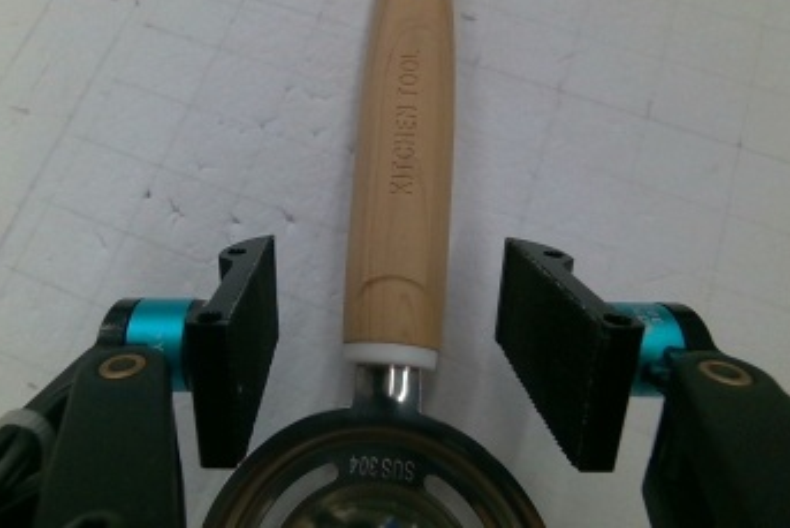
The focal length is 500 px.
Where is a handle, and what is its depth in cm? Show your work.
Position in the image: (401, 192)
Opposite edges: (355, 166), (451, 172)
Apparent span = sqrt((451 - 355)^2 + (172 - 166)^2) = 96 px
Physical span: about 2.3 cm
Depth = focal length * physical span / apparent span = 500 * 2.3 / 96 = 12.0 cm
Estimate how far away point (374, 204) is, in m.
0.11
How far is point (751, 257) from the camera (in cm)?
12.5
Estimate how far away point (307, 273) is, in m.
0.13
